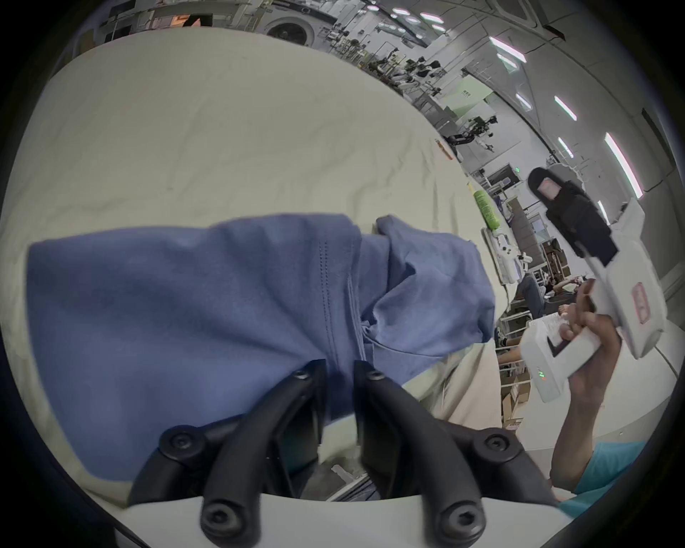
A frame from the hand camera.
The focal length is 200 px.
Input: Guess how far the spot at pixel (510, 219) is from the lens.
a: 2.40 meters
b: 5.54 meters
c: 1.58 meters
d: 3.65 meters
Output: a
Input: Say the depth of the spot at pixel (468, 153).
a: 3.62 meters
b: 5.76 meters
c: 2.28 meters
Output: a
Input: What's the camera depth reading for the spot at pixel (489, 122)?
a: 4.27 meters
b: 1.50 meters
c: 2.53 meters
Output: c
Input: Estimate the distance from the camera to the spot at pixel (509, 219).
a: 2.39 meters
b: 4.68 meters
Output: a
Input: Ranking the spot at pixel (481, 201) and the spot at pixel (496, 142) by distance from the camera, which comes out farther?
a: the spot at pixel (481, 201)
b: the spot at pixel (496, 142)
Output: b
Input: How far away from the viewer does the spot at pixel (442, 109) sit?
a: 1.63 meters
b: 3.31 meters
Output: b
